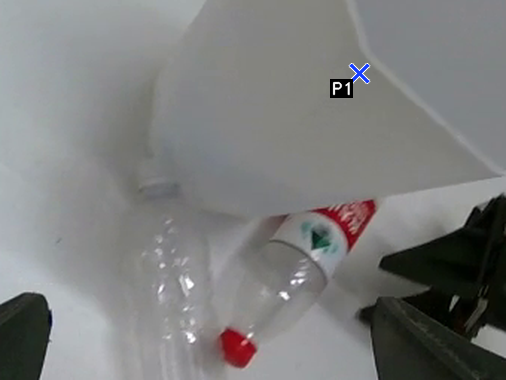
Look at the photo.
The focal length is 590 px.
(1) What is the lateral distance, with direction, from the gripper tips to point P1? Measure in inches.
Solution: right by 2.3
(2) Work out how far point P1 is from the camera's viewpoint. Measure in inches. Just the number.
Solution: 9.5
